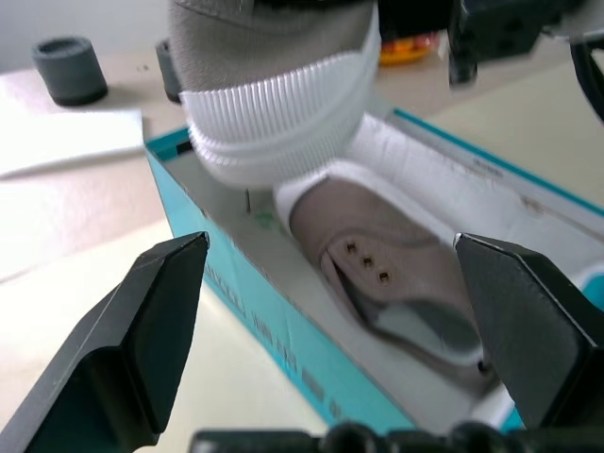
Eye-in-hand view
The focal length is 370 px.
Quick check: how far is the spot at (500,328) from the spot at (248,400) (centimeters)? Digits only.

11.6

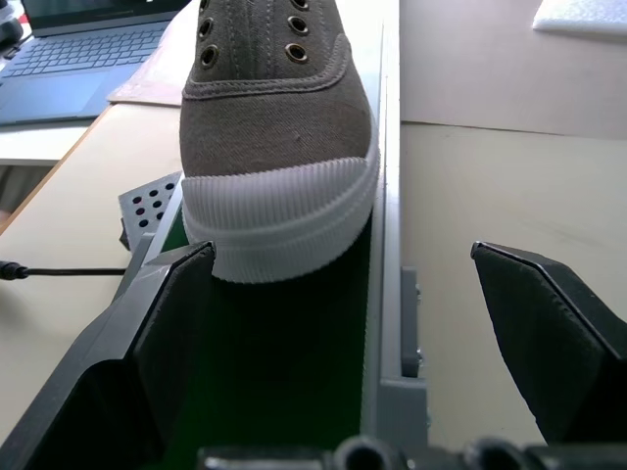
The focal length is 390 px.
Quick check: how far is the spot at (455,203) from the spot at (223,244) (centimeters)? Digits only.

15.8

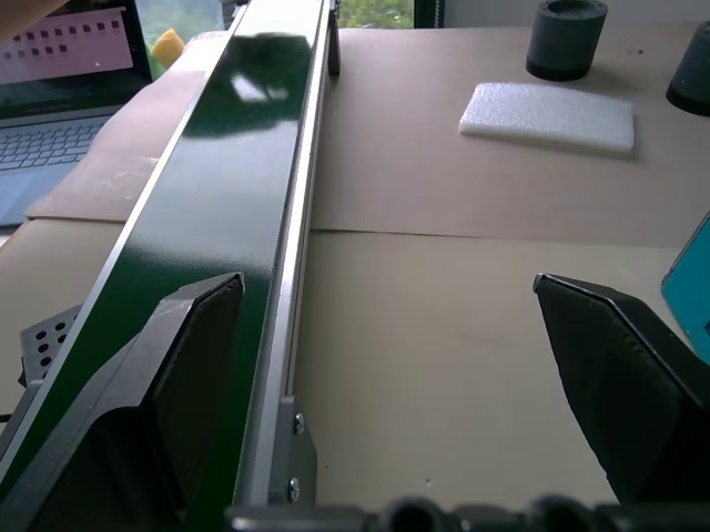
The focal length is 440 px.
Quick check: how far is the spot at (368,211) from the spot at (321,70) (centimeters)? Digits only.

12.1

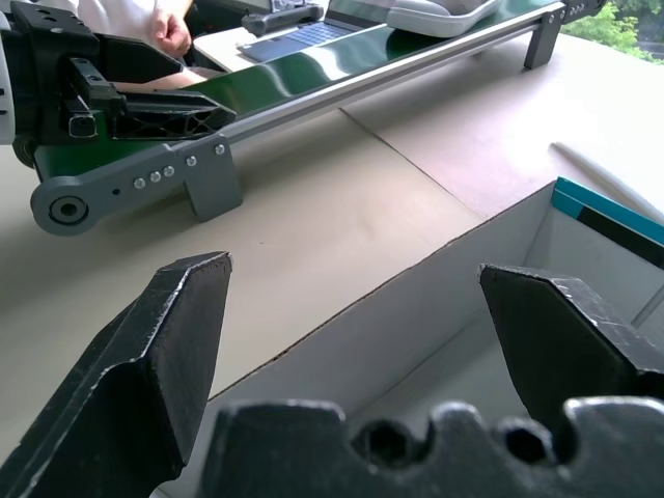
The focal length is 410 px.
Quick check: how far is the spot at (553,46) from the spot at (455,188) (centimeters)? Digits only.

32.9

